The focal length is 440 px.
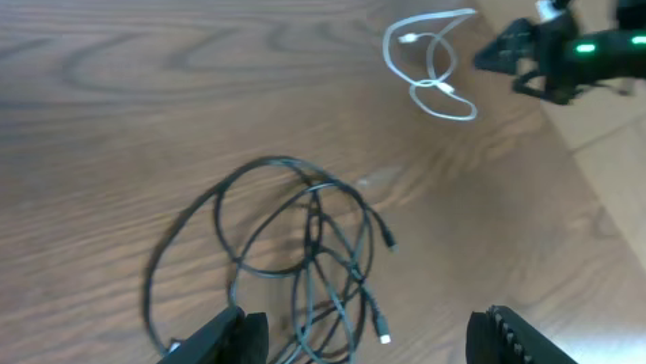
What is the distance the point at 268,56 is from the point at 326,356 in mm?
360

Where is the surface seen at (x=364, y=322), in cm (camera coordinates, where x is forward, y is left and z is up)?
(46.9, -4.5, -14.9)

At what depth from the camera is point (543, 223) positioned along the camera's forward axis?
0.701 metres

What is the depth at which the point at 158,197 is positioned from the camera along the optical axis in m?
0.427

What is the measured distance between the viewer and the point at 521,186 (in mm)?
715

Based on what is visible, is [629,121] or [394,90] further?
[629,121]

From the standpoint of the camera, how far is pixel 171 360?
72 mm

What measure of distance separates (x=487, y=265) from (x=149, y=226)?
0.433 metres

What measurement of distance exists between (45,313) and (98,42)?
263 mm

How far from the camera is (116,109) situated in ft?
1.452

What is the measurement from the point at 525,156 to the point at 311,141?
435 millimetres

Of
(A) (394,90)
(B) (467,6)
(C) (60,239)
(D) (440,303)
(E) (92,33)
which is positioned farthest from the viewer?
(B) (467,6)

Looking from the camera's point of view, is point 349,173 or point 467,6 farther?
point 467,6

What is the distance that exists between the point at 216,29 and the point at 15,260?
12.68 inches

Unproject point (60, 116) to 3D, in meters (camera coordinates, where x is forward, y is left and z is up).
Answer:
(0.416, 0.233, 0.059)

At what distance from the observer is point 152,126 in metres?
0.453

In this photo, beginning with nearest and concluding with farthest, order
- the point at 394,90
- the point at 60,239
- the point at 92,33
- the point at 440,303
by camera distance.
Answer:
the point at 60,239 → the point at 92,33 → the point at 440,303 → the point at 394,90

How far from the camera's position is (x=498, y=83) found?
0.819m

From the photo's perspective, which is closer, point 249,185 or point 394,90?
point 249,185

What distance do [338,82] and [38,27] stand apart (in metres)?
0.333

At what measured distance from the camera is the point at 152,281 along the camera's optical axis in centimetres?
39.5

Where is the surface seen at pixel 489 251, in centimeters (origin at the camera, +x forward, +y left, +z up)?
(60.9, -23.7, -10.0)

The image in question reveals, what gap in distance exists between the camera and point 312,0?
2.129ft
